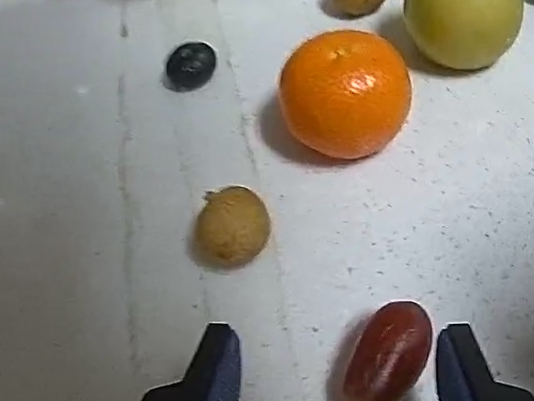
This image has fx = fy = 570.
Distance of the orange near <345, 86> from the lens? 17.5 cm.
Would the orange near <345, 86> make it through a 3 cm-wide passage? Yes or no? No.
